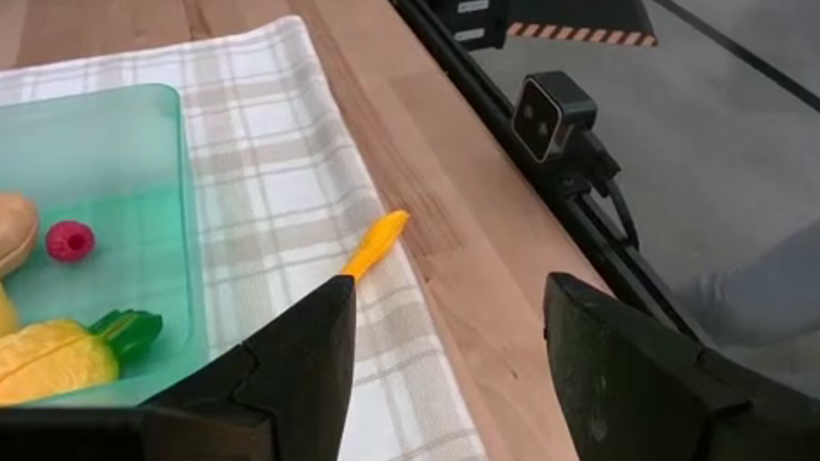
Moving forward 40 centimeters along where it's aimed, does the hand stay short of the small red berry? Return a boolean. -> false
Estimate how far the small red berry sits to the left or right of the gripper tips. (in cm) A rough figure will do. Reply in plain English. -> My estimate is 18 centimeters left.
